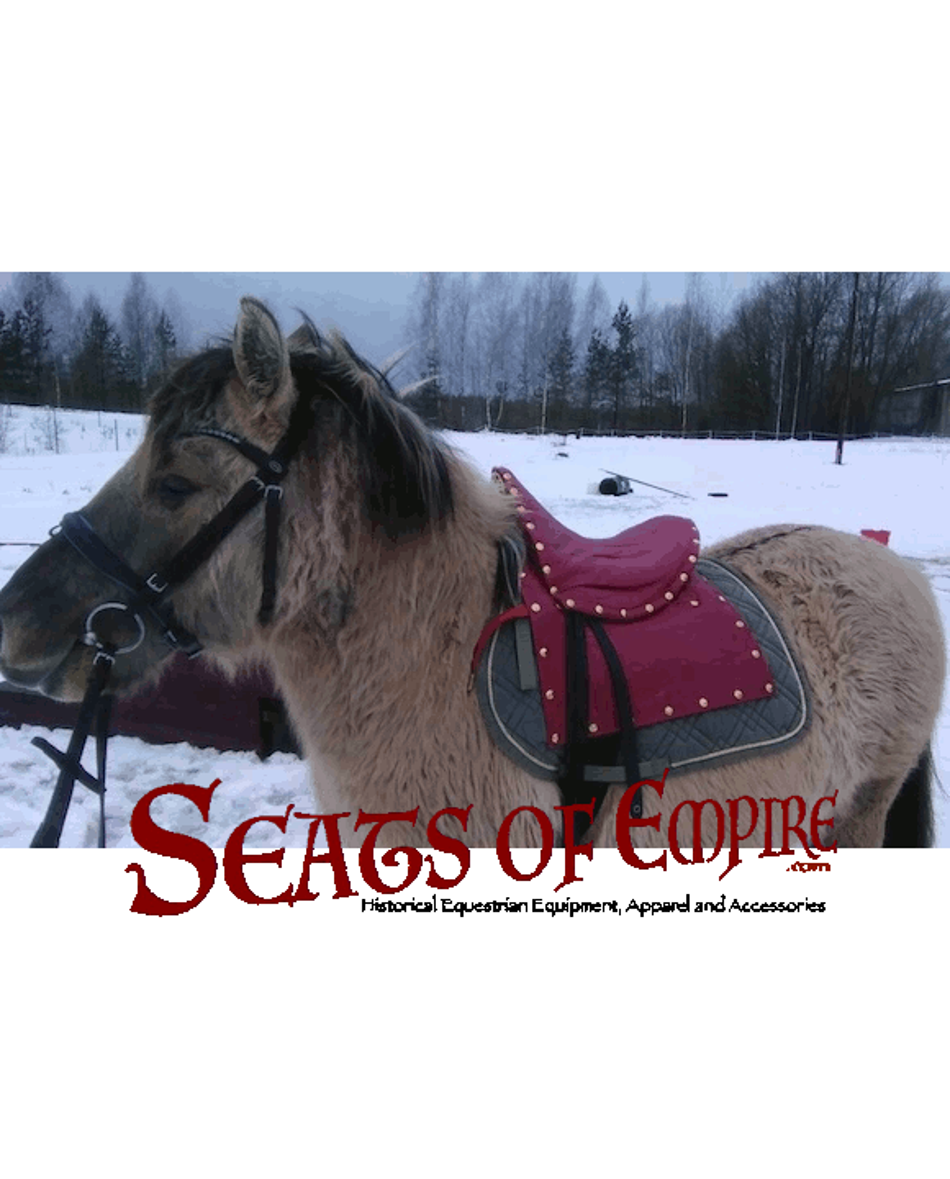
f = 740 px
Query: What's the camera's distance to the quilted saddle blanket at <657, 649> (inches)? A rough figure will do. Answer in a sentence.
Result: Relative to the camera, the quilted saddle blanket at <657, 649> sits at a depth of 50 inches.
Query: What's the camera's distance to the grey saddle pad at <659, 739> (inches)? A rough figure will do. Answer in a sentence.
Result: Relative to the camera, the grey saddle pad at <659, 739> sits at a depth of 49 inches.
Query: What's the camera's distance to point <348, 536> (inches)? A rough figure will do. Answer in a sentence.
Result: Relative to the camera, point <348, 536> sits at a depth of 47 inches.
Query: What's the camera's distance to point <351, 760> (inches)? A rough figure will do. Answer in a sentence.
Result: Relative to the camera, point <351, 760> sits at a depth of 48 inches.
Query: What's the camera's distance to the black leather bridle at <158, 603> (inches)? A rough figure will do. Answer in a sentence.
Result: Relative to the camera, the black leather bridle at <158, 603> sits at a depth of 45 inches.
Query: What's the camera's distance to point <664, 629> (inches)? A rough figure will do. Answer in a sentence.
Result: Relative to the camera, point <664, 629> sits at a depth of 51 inches.
